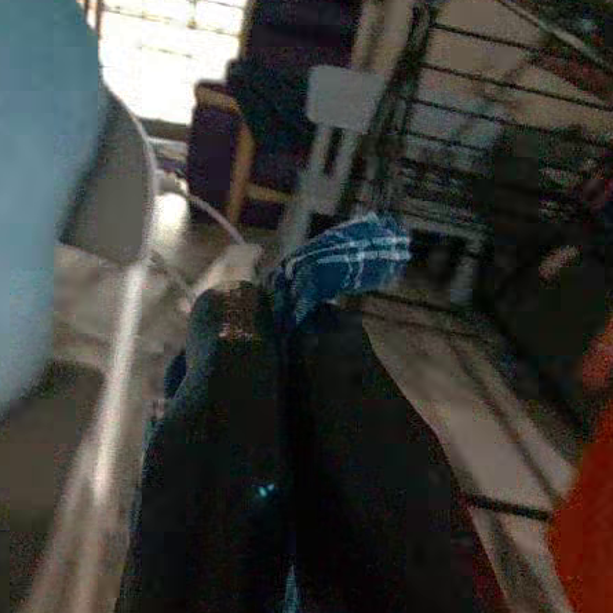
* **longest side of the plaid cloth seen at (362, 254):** 2.3 cm
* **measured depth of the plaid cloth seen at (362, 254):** 8.3 cm
